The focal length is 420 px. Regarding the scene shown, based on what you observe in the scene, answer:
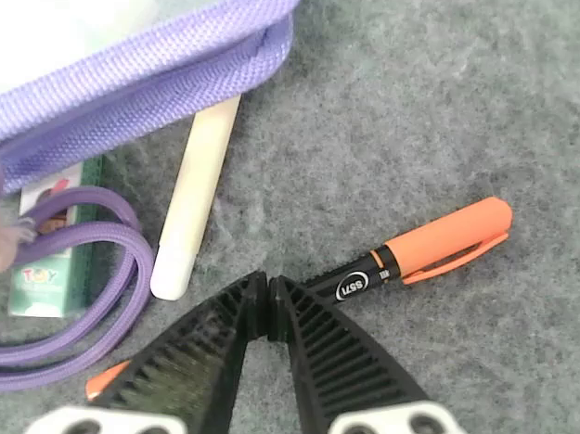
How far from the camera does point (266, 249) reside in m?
0.140

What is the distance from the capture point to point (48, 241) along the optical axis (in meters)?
0.124

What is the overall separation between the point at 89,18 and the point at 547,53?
0.165 m

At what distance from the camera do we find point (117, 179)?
0.467 ft

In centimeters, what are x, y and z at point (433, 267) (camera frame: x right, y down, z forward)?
(4.8, 1.7, 14.0)

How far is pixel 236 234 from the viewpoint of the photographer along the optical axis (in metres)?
0.140

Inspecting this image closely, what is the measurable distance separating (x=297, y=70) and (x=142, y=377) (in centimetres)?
11.1

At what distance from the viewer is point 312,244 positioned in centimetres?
14.0

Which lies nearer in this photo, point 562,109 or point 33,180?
point 33,180

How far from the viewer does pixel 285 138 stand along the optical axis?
0.477 feet

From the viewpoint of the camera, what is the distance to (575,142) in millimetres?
148

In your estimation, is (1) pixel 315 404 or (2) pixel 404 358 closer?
(1) pixel 315 404

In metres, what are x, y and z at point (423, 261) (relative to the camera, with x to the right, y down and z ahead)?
(0.043, 0.014, 0.133)

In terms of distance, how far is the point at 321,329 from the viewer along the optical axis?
105 millimetres

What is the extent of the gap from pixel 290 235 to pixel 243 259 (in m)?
0.018

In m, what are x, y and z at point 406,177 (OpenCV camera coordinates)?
(0.041, -0.014, 0.144)

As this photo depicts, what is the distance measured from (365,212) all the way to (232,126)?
5.5 centimetres

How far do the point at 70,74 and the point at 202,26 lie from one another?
0.033 metres

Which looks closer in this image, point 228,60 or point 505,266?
point 228,60

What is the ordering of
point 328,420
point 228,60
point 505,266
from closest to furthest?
point 328,420, point 228,60, point 505,266

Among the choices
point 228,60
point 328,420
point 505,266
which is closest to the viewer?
point 328,420

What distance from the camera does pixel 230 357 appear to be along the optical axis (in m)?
0.100

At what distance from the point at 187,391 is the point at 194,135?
0.271ft
